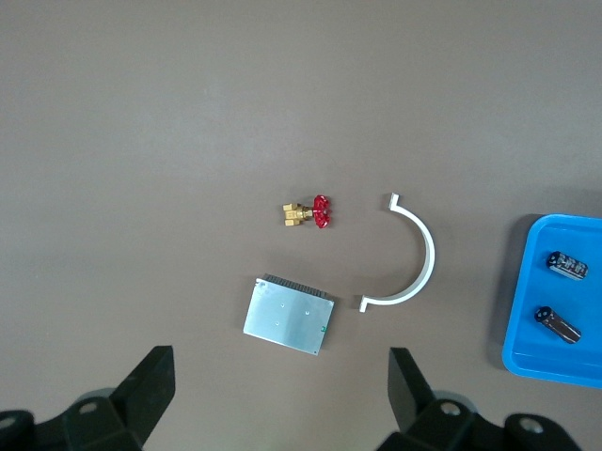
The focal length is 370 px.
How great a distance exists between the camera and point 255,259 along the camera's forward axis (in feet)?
2.04

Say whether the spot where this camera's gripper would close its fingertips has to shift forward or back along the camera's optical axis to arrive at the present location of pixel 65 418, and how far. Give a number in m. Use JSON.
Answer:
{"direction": "back", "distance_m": 0.064}

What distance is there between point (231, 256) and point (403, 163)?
12.60 inches

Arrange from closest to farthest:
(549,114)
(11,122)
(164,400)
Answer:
(164,400) → (549,114) → (11,122)

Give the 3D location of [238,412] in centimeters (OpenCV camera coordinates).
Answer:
(-12.0, 33.7, 66.5)

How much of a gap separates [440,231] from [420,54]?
0.901 feet

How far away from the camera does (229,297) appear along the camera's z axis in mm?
635

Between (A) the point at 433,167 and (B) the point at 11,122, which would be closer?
(A) the point at 433,167

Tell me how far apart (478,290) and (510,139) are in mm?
243

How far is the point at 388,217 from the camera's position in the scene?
58.9cm

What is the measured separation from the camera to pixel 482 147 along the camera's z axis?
559 millimetres

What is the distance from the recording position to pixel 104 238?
640mm

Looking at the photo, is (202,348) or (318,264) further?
(202,348)

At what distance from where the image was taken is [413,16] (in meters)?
0.54

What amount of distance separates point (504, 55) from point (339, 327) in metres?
0.50

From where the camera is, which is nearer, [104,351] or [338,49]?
[338,49]

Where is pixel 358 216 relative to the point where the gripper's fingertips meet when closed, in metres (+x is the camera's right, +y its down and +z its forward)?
(0.099, -0.083, 0.429)

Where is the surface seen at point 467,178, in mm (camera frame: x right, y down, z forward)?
(256, -79, 568)

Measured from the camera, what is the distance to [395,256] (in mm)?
597

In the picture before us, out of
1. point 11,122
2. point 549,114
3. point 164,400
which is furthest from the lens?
point 11,122

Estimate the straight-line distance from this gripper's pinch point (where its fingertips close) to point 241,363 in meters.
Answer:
0.53

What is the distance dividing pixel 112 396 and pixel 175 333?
22.86 inches

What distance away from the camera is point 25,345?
26.99 inches

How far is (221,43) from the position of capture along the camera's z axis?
1.879 ft

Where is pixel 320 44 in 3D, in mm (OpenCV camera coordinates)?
(25, -286, 559)

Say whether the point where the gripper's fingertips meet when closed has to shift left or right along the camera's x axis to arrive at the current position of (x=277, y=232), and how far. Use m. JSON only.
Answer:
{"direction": "left", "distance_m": 0.035}

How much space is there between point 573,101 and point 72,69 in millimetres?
791
